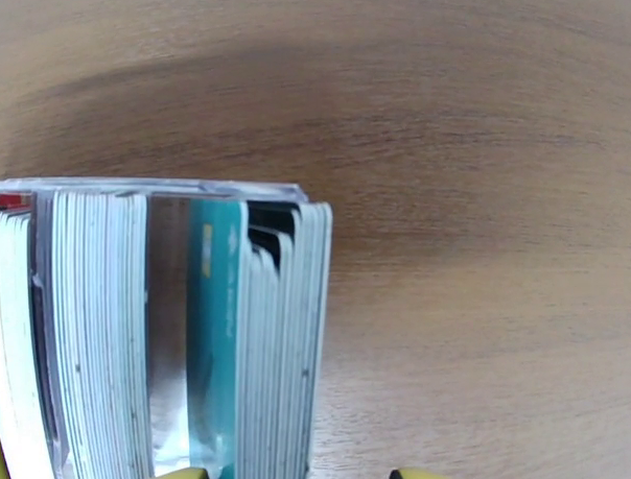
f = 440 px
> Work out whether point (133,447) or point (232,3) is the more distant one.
point (232,3)
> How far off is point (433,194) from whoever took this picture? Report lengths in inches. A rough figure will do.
6
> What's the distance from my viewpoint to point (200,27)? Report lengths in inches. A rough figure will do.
6
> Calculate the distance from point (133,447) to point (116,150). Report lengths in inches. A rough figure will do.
4
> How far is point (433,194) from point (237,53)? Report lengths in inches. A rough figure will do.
3
